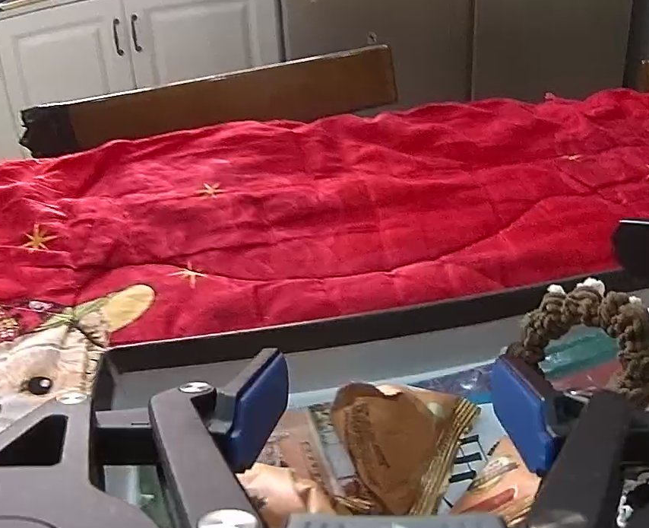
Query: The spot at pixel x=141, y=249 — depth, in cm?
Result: It's about 36.2 cm away.
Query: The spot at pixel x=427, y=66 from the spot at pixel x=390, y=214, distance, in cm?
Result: That's roughly 104.3 cm.
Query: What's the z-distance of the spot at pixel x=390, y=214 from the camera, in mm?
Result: It's about 371 mm away.
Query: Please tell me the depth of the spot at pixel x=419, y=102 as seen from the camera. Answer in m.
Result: 1.343 m.
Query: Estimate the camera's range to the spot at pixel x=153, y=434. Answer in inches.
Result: Approximately 3.8 in.
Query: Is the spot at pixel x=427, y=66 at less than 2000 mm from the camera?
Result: Yes.
